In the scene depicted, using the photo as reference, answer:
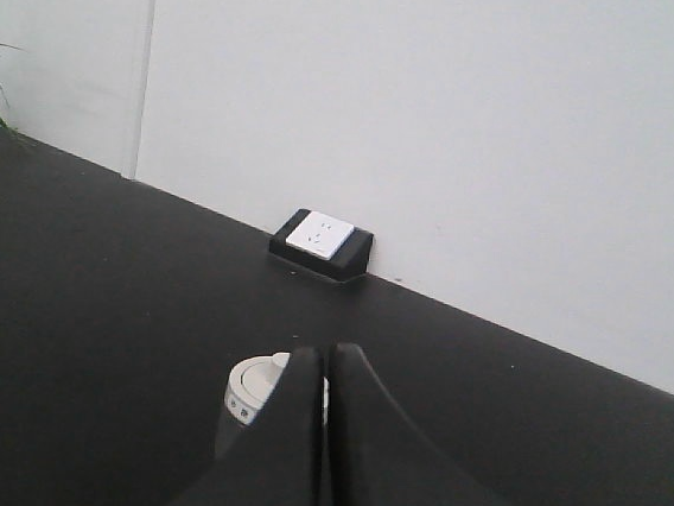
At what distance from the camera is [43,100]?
4.388ft

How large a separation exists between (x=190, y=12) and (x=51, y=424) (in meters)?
0.850

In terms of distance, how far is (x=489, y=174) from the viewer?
2.847ft

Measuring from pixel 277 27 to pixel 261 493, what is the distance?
102.2 centimetres

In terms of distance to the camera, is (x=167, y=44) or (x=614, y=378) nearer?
(x=614, y=378)

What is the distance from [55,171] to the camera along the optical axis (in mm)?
1156

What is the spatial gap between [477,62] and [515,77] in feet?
0.195

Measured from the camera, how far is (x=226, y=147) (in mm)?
1101

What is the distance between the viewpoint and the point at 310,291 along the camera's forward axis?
0.856 meters

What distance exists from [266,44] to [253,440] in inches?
40.04

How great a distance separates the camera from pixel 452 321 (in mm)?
870

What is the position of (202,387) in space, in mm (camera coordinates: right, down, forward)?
(-130, 130, 568)

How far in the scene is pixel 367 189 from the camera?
3.189 feet

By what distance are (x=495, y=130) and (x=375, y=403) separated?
0.815m

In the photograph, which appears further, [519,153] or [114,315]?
[519,153]

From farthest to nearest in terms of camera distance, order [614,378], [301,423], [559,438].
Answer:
[614,378]
[559,438]
[301,423]

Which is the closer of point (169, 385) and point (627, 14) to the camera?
point (169, 385)

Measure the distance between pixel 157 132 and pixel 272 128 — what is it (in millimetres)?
287

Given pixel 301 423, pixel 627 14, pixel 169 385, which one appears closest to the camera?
pixel 301 423

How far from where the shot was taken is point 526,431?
0.630 metres

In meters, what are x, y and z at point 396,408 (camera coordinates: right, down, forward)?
(0.009, 0.024, 0.091)

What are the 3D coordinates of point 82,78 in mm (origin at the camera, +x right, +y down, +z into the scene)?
(-553, -379, 1264)

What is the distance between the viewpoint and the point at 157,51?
114.5 cm
